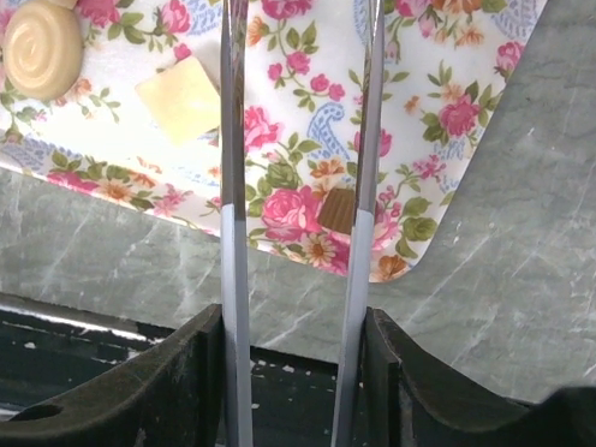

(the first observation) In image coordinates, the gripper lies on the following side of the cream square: right.
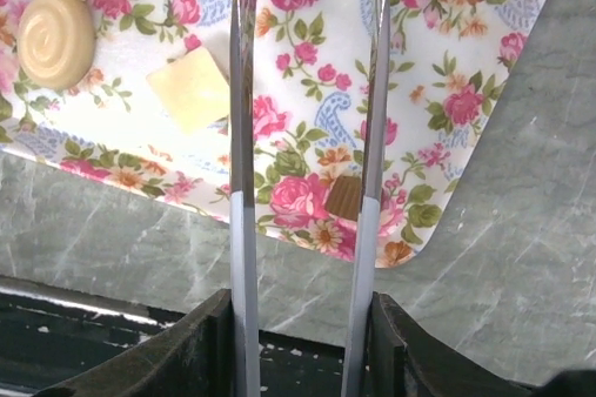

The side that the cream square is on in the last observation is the left.
